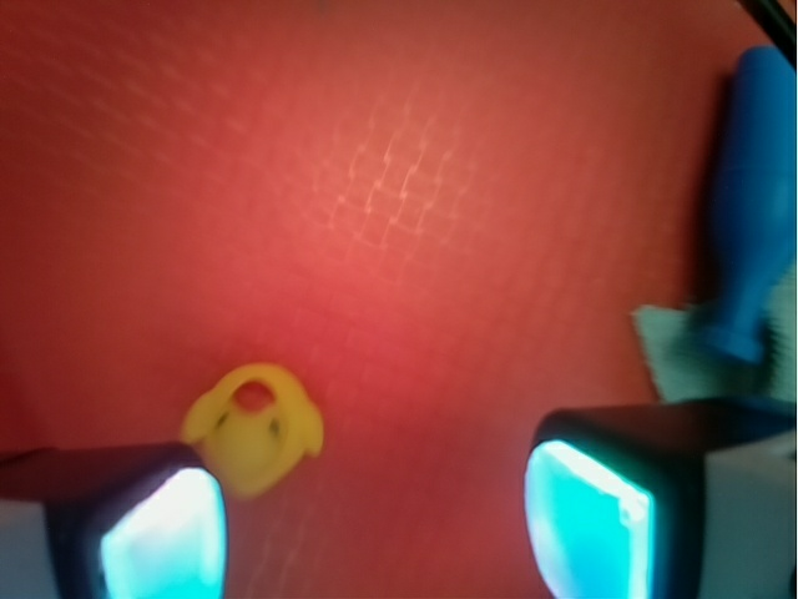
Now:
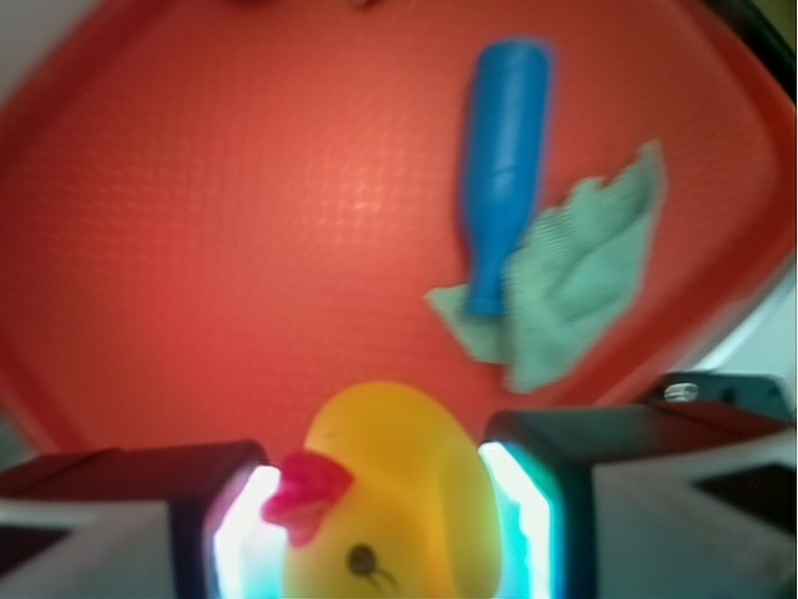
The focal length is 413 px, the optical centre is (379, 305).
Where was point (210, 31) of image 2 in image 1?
out of view
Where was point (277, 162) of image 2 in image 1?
[495, 43]
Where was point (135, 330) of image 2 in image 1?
[178, 211]
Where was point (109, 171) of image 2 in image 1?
out of view
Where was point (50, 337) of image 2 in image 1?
[22, 179]
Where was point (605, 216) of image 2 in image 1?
out of view
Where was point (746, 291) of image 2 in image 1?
out of view
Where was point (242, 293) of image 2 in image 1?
[378, 212]
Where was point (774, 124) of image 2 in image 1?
out of view
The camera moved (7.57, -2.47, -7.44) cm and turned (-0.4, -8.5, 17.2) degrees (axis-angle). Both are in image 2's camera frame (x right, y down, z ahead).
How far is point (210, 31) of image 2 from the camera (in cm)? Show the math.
In image 1: out of view, so can't triangulate
Depth ≈ 18.7 cm
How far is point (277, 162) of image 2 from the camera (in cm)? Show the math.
In image 1: (495, 43)
Lens distortion: too large to triangulate
Depth ≈ 19.2 cm
